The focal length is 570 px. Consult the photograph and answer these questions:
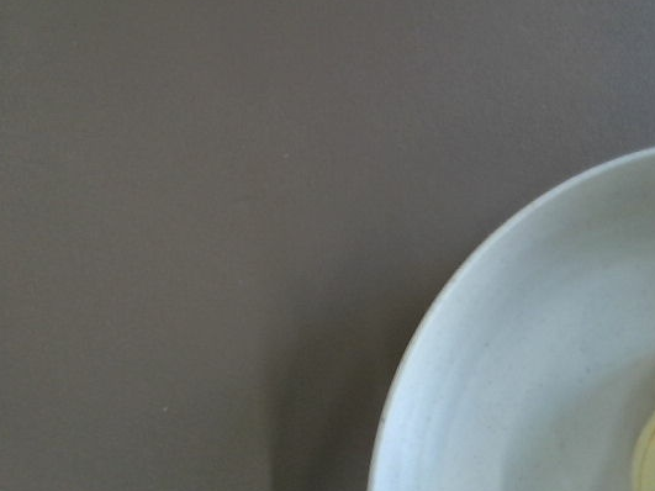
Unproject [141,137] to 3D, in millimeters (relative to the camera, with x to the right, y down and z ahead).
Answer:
(-56, -32, 173)

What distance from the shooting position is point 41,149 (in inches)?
6.74

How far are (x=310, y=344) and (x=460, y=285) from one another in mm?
48

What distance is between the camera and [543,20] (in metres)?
0.18

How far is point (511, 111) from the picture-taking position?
0.18m

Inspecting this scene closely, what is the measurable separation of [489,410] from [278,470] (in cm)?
6.3

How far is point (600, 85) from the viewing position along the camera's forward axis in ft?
0.59

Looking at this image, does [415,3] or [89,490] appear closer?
[89,490]

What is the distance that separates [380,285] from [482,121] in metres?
0.06

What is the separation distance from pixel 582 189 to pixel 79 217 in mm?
143

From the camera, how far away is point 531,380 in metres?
0.17

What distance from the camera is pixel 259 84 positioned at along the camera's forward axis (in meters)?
0.18

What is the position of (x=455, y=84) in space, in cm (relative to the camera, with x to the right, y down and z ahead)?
(4.0, -5.0, 17.9)

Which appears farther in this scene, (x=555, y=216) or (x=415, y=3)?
(x=415, y=3)

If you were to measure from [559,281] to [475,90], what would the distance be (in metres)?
0.06

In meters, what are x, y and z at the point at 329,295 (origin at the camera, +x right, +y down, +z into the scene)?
(0.001, 0.015, 0.170)

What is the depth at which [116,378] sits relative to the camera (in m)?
0.16

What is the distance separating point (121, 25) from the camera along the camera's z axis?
0.580 feet

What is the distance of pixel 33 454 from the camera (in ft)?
0.53

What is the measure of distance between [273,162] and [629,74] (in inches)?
4.53
